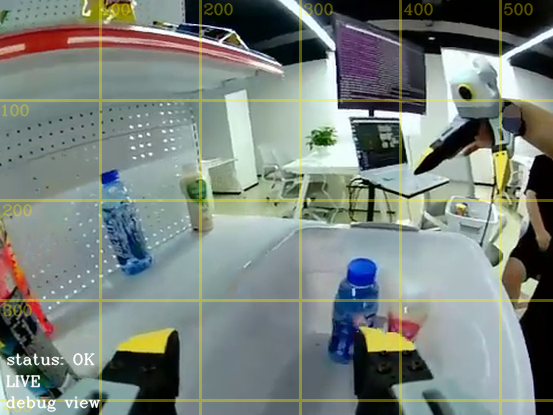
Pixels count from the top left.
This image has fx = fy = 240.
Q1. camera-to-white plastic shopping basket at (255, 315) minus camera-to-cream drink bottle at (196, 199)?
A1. Around -283 millimetres

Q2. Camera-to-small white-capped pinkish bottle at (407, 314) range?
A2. Around 278 millimetres

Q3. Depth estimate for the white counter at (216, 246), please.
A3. Around 502 millimetres

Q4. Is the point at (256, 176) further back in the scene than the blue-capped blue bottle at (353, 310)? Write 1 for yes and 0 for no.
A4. 1

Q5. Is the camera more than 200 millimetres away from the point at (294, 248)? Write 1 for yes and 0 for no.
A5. 1

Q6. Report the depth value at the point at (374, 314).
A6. Around 302 millimetres

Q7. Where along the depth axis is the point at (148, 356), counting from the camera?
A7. Around 71 millimetres

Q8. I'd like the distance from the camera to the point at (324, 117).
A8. Around 4409 millimetres

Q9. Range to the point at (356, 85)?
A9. Around 736 millimetres

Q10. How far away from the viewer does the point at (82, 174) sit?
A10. Around 371 millimetres

